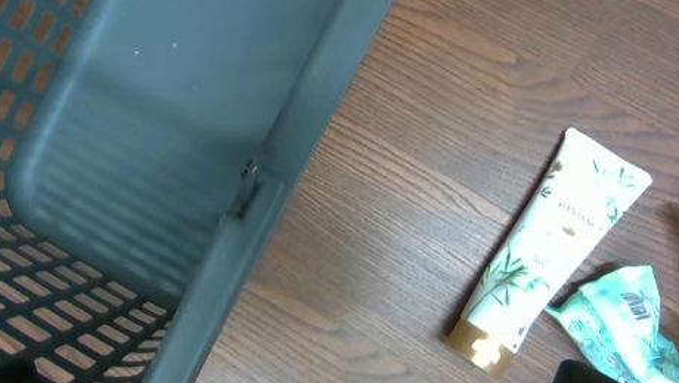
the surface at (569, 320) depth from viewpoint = 15.9 inches
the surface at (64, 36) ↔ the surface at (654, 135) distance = 20.8 inches
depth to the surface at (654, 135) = 17.2 inches
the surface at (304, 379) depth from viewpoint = 16.7 inches
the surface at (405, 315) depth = 16.8 inches
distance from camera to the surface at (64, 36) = 16.7 inches
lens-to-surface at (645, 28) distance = 17.5 inches
